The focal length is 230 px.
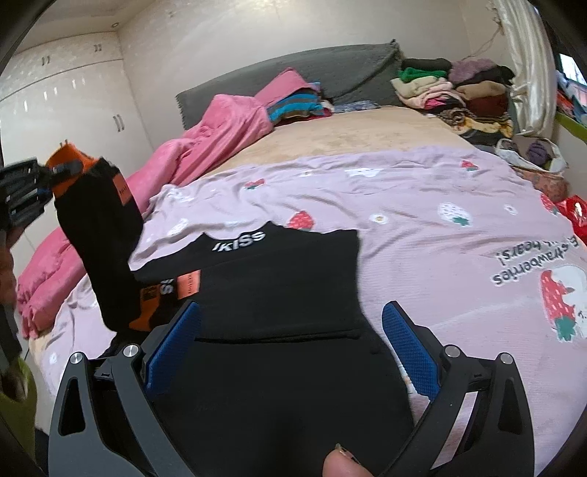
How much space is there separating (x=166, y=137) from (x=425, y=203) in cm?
285.1

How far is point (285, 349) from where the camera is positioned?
8.52 inches

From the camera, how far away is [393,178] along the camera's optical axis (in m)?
0.460

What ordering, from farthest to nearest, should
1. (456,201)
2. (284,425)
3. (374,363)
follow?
(456,201) → (374,363) → (284,425)

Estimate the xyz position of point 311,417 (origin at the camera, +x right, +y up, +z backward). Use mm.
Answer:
(17, -153, -152)

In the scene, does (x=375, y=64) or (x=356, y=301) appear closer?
(x=356, y=301)

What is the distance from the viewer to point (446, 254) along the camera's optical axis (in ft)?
0.854

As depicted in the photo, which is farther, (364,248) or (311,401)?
(364,248)

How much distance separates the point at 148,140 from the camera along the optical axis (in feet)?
7.461

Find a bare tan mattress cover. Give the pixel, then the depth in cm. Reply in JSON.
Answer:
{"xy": [352, 132], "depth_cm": 92.9}

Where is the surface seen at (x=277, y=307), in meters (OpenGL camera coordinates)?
(-0.017, -0.079, -0.261)

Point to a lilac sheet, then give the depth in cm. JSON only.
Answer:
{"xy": [422, 235], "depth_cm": 30.2}

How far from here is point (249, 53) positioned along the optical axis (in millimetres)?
1588

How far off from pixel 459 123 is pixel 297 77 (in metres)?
1.248

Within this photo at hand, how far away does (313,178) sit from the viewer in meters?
0.544

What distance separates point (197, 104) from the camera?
1.788 m

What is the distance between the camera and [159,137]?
2243mm

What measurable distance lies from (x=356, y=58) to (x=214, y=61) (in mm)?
1398

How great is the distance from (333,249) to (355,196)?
0.557 feet
